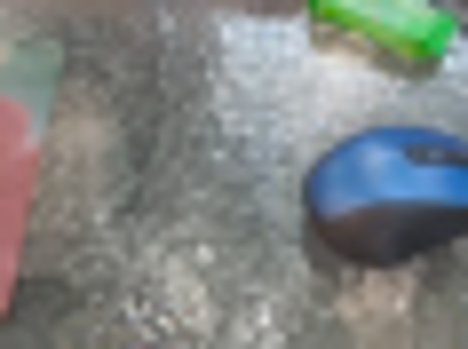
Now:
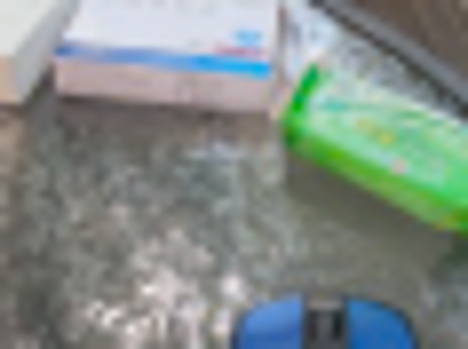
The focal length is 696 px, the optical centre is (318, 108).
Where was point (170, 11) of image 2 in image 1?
out of view
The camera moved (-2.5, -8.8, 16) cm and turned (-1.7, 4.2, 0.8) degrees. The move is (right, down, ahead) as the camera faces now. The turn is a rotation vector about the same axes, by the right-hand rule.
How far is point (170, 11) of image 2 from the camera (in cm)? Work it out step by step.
Same point in image 1: out of view, so can't triangulate
Depth by eye ~ 30.9 cm
